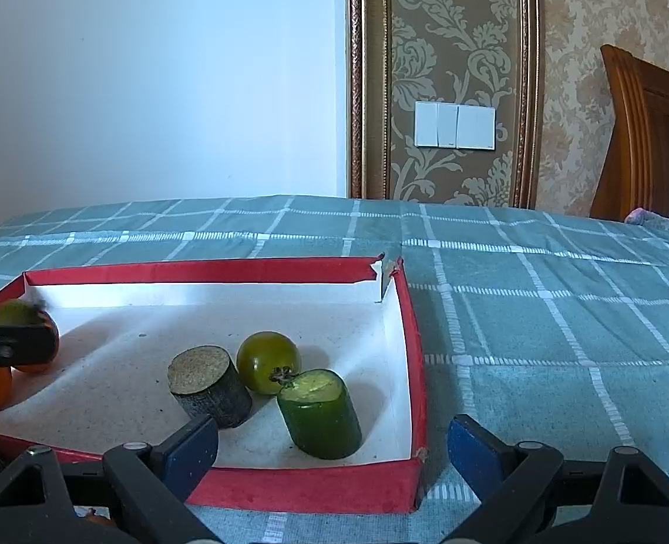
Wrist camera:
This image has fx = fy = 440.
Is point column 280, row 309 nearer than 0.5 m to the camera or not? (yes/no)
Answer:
yes
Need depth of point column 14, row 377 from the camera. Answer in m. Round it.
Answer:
0.23 m
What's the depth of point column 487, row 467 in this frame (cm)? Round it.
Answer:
10 cm
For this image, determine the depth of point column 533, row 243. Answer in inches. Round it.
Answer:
18 in
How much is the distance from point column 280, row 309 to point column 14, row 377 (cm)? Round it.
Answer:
20 cm
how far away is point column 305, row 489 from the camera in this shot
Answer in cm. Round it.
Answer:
15 cm
